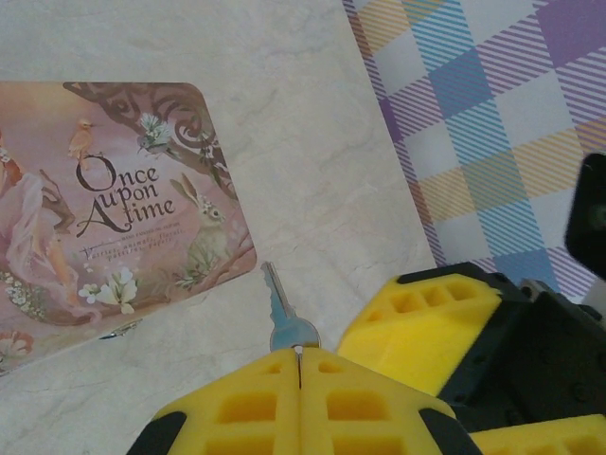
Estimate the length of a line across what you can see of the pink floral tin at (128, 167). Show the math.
Actual size ≈ 18.6 cm
Endpoints: (128, 82), (128, 322)
Size in the image = 322 − 82 = 240 px
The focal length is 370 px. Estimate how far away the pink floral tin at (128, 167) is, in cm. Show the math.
Depth = focal length × actual size ÷ size in the image = 370 × 18.6 ÷ 240 = 28.7 cm
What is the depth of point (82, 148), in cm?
26.4
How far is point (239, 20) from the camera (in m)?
0.503
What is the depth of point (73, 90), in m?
0.268
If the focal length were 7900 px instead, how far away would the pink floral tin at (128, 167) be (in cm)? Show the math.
Depth = focal length × actual size ÷ size in the image = 7900 × 18.6 ÷ 240 = 612.2 cm
